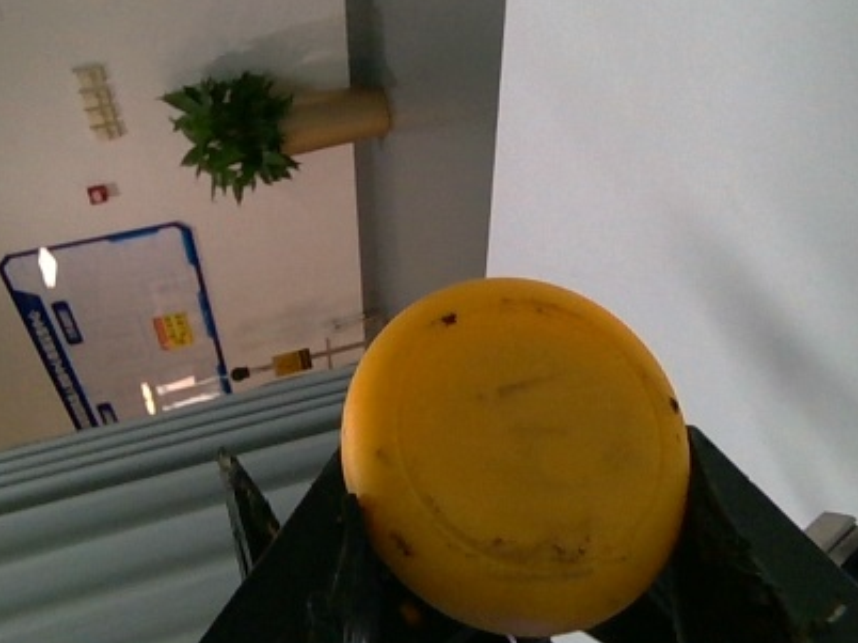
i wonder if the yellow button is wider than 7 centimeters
no
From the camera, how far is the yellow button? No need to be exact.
8 centimeters
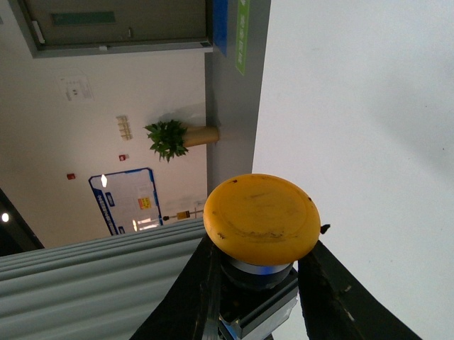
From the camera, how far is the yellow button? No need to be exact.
8 centimeters
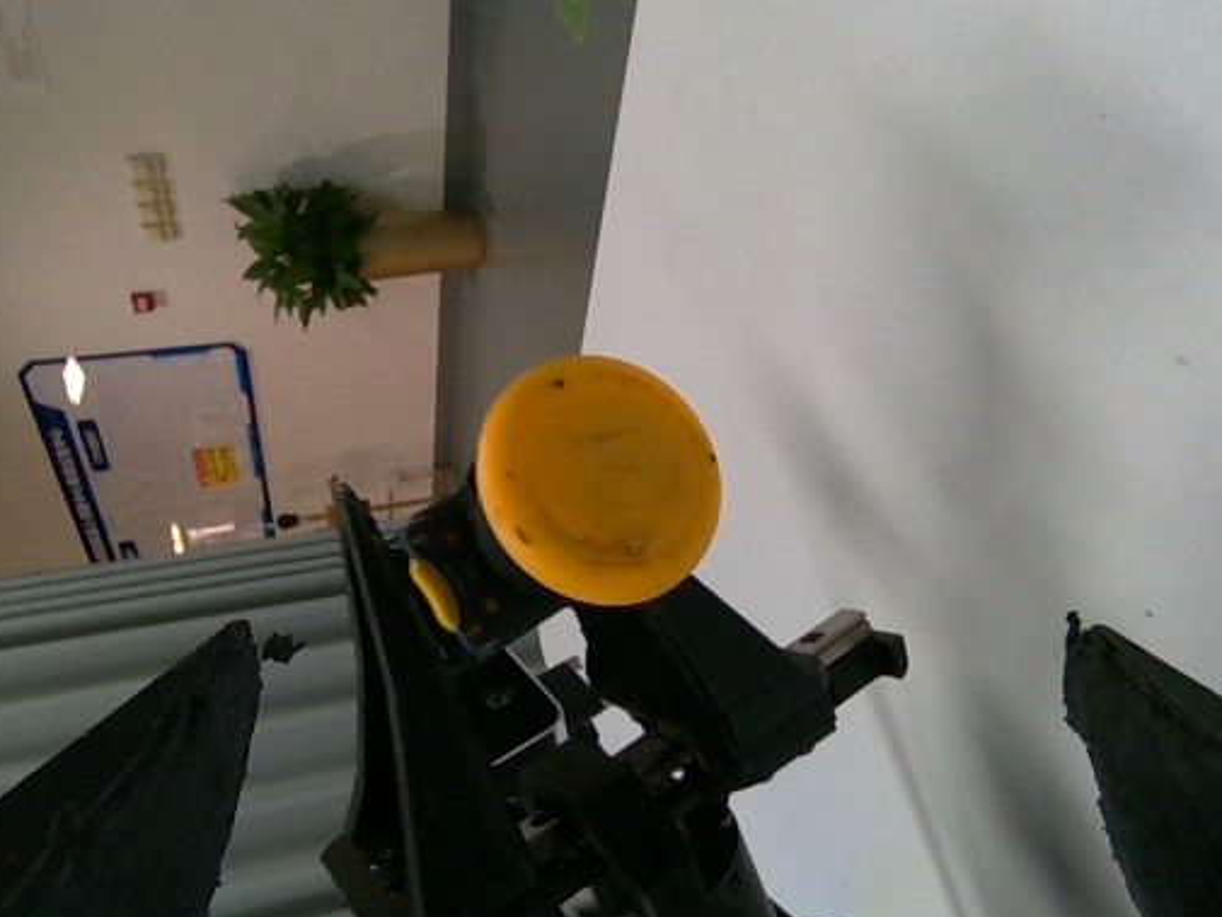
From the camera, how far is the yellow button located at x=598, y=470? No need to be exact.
14 centimeters
